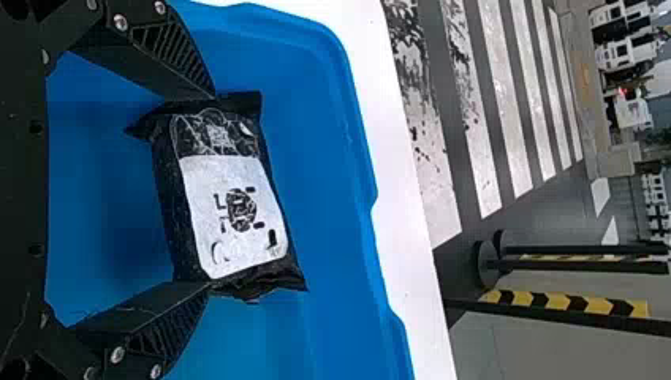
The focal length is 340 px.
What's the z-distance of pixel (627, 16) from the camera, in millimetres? 7170 millimetres.
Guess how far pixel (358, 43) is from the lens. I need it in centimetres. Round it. 36 centimetres.
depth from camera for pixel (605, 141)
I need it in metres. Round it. 6.19 metres.
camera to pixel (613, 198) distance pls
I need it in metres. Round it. 7.05 metres.
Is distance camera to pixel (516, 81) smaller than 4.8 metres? Yes.
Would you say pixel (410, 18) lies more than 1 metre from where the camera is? Yes.
